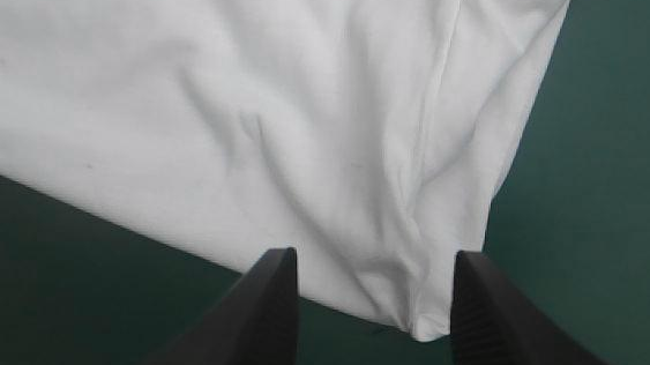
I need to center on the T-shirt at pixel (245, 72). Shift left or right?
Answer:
left
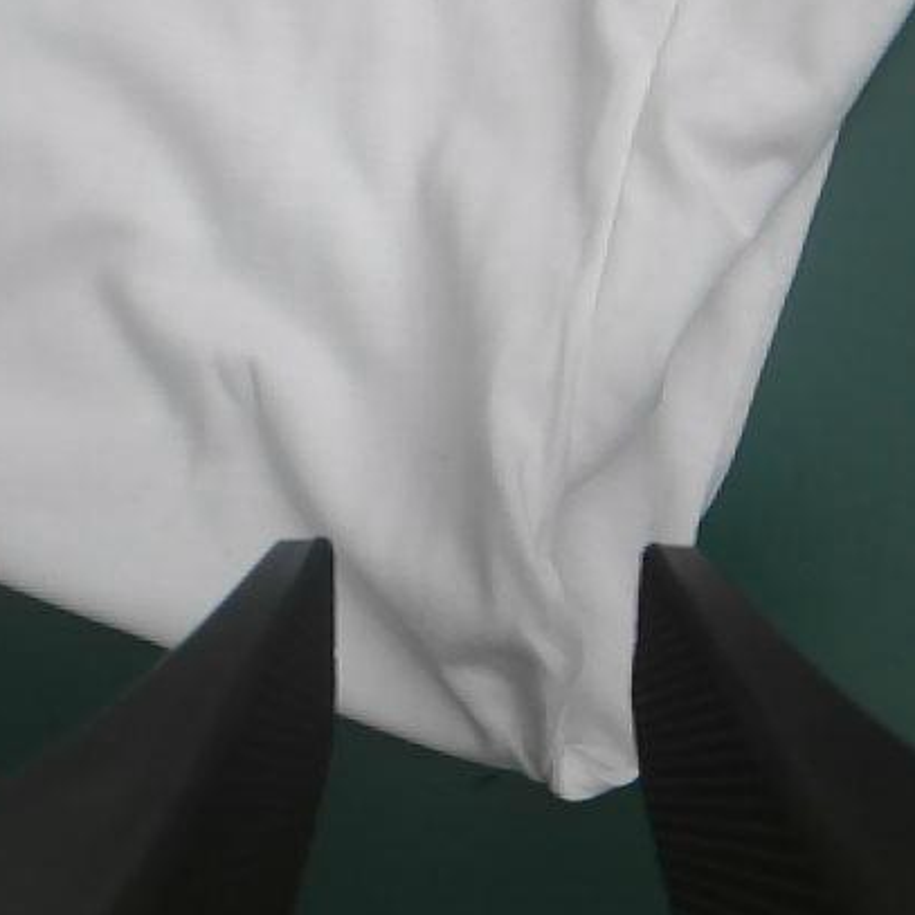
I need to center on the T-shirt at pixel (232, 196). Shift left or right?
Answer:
left
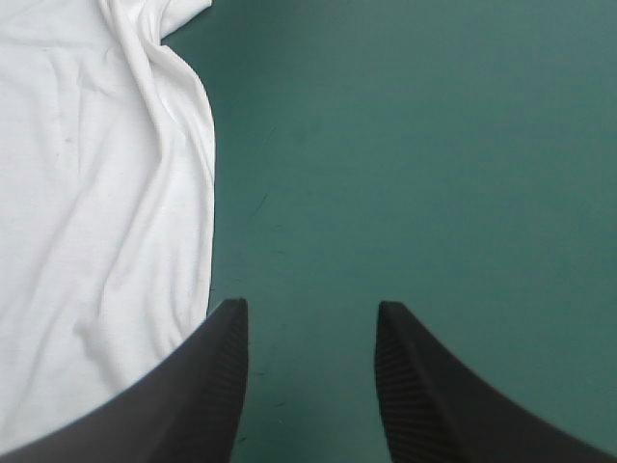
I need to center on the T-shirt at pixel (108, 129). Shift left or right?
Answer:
left
